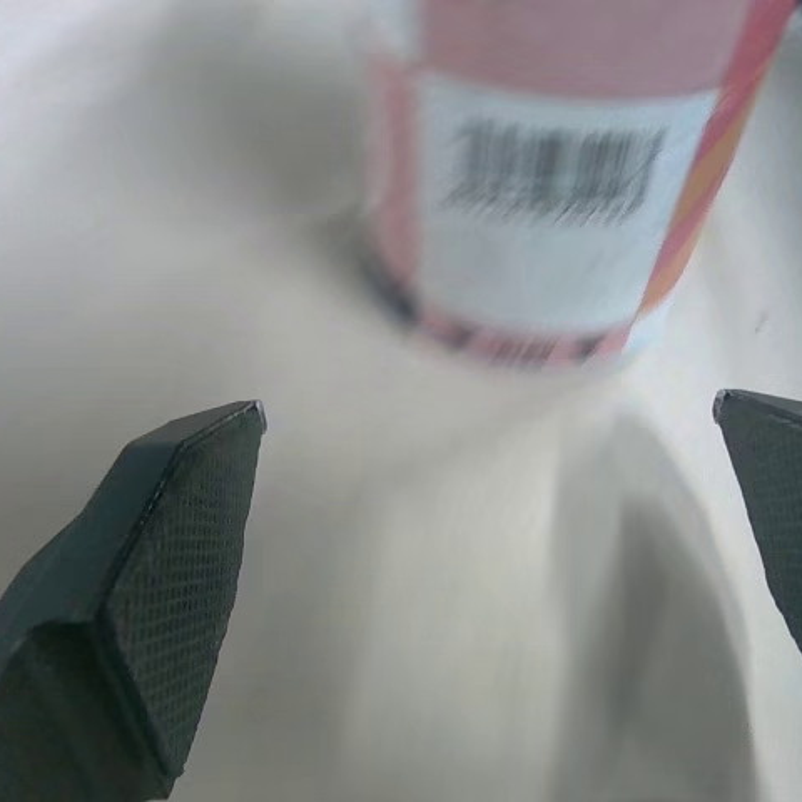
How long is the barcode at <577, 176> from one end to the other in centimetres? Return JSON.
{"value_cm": 2.6}

